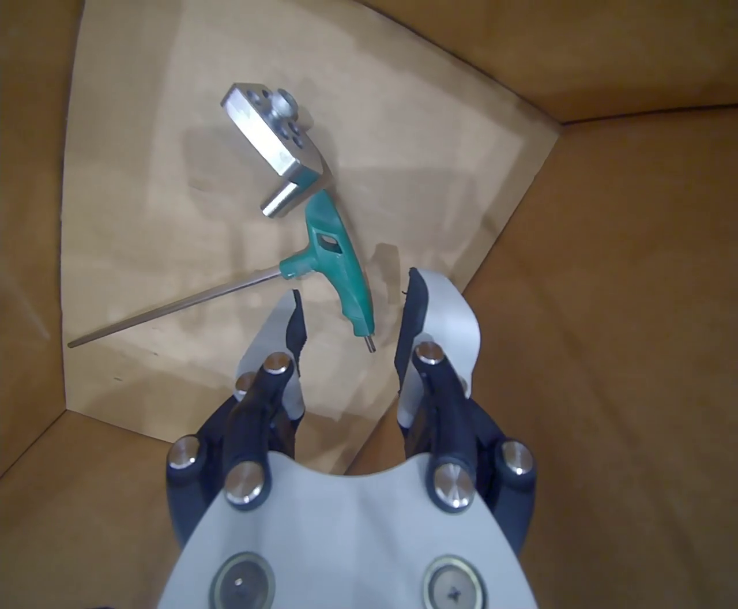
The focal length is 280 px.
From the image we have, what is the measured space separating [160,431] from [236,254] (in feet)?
0.497

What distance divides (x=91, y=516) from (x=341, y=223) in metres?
0.208

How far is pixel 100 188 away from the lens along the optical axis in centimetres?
12.6

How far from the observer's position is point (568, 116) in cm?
11.3

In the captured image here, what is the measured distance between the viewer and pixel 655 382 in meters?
0.070

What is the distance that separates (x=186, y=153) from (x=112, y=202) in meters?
0.047

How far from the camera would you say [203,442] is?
66mm

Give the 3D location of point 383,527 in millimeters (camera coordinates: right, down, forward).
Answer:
(4, 45, 51)

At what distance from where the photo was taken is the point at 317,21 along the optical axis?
0.336 ft

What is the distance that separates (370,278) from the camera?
5.94 inches

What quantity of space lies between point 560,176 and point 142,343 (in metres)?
0.241

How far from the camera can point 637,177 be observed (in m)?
0.087

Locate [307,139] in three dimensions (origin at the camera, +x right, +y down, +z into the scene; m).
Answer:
(-0.022, -0.064, 0.113)

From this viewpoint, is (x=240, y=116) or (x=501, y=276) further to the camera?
(x=501, y=276)

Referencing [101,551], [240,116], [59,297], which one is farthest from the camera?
[59,297]

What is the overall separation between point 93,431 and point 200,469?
192 mm

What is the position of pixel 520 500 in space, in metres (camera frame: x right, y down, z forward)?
(0.038, 0.049, 0.061)

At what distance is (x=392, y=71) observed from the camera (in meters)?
0.111

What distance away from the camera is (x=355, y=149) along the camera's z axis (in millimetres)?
123

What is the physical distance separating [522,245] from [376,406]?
138 mm

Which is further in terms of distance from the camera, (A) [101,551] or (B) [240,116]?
(A) [101,551]

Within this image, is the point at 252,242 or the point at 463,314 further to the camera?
the point at 252,242

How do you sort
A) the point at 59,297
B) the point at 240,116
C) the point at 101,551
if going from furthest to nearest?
the point at 59,297
the point at 101,551
the point at 240,116
